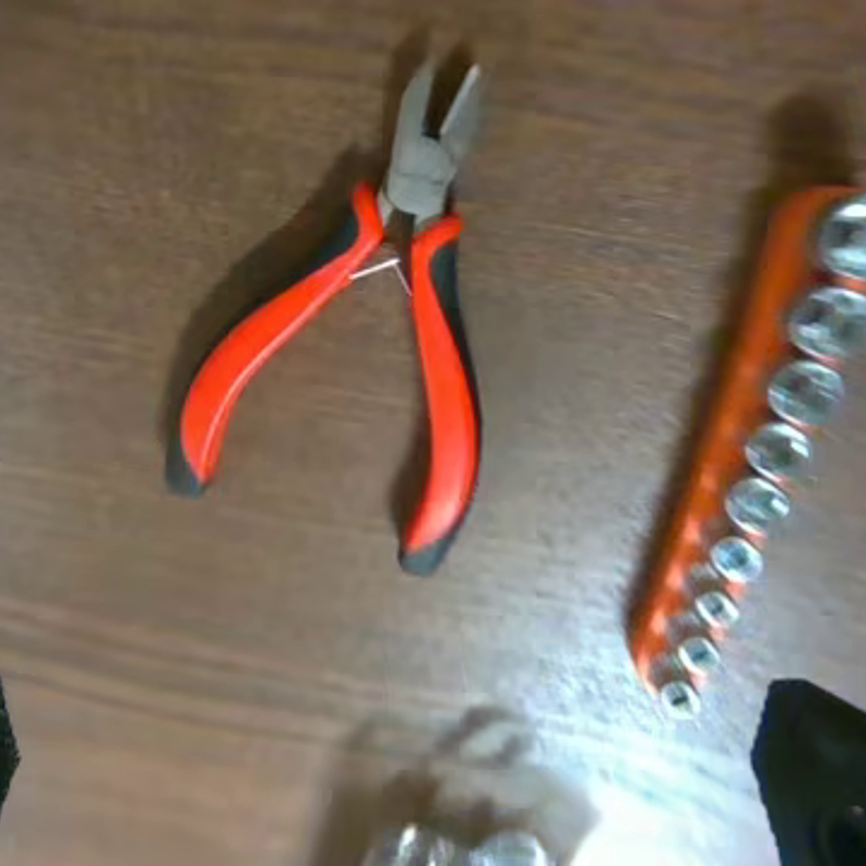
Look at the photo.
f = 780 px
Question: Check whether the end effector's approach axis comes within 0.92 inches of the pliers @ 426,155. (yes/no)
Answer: no

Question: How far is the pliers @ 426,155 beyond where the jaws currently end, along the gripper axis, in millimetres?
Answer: I'd say 93 millimetres.

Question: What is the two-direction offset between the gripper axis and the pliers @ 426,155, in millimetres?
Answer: It's 10 millimetres right and 56 millimetres up.

